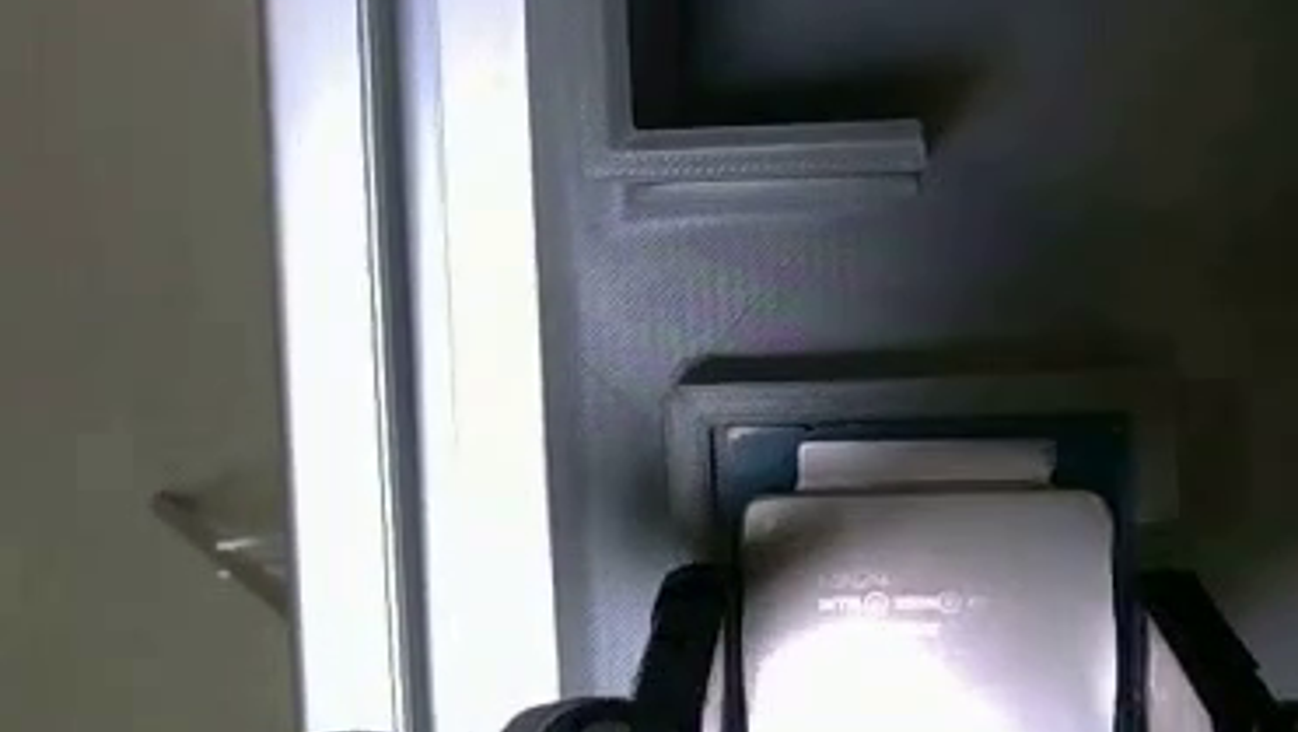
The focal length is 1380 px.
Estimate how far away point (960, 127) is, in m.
0.166
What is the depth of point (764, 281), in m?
0.168
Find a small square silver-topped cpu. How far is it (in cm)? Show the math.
Position in the image: (925, 628)
Edge pixels: (743, 672), (1114, 672)
Size in the image = 1114 - 743 = 371 px
Actual size ~ 4.1 cm
Depth = focal length * actual size / size in the image = 1380 * 4.1 / 371 = 15.3 cm
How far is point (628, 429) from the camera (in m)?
0.169
